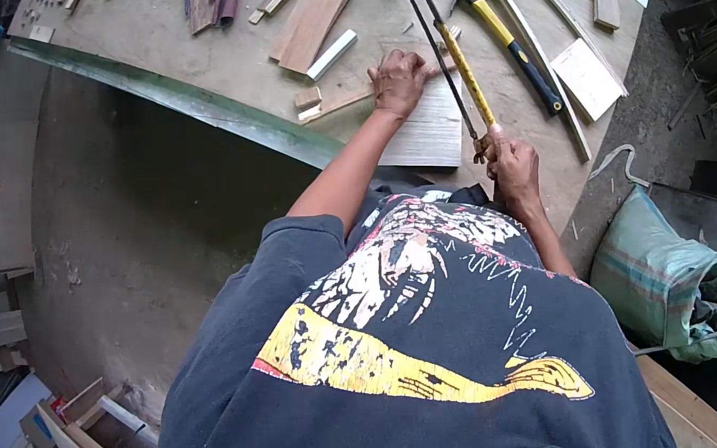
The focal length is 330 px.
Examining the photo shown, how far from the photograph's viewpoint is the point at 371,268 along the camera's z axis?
7.69 inches

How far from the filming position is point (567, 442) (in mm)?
120

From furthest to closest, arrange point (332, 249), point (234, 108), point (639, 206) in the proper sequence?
point (639, 206)
point (234, 108)
point (332, 249)

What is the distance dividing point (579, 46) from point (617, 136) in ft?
3.358

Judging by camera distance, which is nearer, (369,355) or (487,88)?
(369,355)

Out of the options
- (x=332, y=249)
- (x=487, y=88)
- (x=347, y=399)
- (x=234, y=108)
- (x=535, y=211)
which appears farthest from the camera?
(x=234, y=108)

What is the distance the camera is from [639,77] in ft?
3.439

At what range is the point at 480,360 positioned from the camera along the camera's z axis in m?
0.162

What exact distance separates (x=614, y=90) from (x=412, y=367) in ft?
1.955

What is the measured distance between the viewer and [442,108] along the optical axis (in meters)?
0.482

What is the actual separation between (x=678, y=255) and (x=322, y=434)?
4.086ft

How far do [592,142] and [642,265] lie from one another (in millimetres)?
718

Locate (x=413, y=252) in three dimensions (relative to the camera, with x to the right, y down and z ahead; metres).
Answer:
(0.033, 0.018, 0.198)

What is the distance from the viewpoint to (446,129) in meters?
0.483

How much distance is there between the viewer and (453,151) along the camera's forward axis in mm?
485

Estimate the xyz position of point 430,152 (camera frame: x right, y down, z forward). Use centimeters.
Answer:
(10.9, -11.1, 49.1)

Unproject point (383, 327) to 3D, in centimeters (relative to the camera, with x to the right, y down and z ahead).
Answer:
(1.2, 5.4, 16.8)

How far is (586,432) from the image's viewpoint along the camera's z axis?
0.123 meters

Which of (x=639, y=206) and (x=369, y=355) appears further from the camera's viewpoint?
(x=639, y=206)

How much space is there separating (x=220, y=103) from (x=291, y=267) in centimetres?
48.0

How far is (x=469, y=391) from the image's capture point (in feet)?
0.495

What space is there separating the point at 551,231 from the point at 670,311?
2.669 feet
